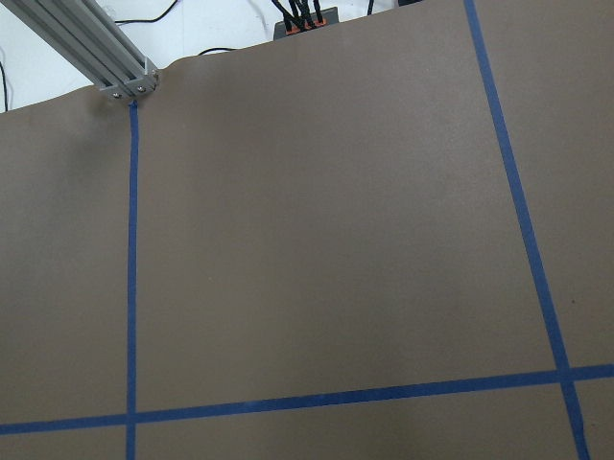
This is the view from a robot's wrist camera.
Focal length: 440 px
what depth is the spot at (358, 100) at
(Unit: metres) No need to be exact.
0.47
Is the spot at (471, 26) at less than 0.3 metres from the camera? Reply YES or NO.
NO
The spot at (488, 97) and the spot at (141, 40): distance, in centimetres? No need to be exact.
56
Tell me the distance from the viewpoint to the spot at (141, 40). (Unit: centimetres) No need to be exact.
72
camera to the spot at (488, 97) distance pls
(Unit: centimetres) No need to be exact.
44
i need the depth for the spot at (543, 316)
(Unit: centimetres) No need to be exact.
37
